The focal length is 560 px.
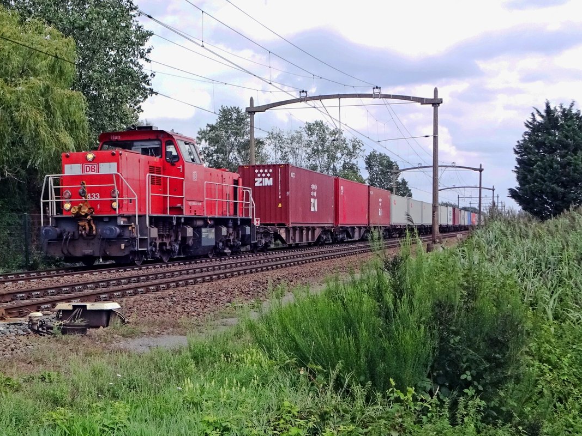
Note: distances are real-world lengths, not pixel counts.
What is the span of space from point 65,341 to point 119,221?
7789 millimetres

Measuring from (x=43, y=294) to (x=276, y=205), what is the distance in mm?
14107

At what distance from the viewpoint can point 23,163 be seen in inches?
779

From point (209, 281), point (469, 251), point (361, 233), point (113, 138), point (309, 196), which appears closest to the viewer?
point (469, 251)

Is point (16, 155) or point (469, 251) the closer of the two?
point (469, 251)

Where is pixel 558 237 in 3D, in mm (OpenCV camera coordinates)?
(5062, 377, 10431)

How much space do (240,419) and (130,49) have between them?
21777 millimetres

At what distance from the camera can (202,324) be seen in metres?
8.18

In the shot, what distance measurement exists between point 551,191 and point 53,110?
18.9 metres

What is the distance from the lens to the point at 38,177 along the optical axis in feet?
67.8

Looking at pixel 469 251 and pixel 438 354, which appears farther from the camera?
pixel 469 251

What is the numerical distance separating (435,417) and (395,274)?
1.44 metres

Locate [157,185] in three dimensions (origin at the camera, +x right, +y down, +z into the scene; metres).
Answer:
(-3.80, -0.93, 16.04)

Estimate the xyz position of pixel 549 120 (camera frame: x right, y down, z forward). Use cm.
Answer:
(1094, -415, 2341)

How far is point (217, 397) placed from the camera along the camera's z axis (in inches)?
163

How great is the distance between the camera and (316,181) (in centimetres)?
2745

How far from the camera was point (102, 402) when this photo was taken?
13.8 ft

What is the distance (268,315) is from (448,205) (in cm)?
4787

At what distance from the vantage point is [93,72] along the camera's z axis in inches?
860

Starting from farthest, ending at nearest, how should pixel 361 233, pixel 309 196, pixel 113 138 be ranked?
1. pixel 361 233
2. pixel 309 196
3. pixel 113 138

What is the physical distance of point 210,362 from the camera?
5.55 m

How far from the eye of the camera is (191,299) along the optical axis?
34.0 feet

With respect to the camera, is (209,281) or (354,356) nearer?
(354,356)
